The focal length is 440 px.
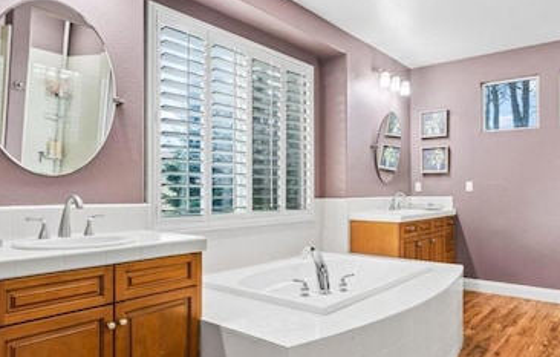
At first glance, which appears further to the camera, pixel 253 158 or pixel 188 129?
pixel 253 158

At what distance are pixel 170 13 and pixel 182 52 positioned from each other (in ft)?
0.83

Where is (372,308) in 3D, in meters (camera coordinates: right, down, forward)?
(0.46, 0.65, 2.17)

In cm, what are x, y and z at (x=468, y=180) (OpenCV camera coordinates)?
(212, 2, 493)

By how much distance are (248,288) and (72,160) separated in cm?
123

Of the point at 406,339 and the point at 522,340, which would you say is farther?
the point at 522,340

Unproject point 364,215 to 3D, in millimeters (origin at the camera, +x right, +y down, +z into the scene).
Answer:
(797, 348, 4112)

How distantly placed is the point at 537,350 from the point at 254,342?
7.87ft

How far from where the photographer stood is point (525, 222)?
4547 mm

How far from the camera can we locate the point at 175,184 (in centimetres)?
281

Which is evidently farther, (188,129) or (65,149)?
(188,129)

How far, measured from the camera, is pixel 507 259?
4642mm

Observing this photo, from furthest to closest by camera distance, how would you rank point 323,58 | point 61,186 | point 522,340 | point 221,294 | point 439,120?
point 439,120 → point 323,58 → point 522,340 → point 221,294 → point 61,186

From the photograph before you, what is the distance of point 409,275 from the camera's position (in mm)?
2895

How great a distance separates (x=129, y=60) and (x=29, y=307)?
1397 mm

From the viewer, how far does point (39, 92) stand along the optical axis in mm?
2033

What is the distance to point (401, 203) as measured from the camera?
490 cm

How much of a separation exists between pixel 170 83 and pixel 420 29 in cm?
253

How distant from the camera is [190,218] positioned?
291cm

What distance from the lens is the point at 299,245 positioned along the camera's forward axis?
3901mm

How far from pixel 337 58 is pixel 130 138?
98.9 inches

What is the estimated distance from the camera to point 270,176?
3625 mm

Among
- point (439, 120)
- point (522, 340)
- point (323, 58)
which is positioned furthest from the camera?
point (439, 120)
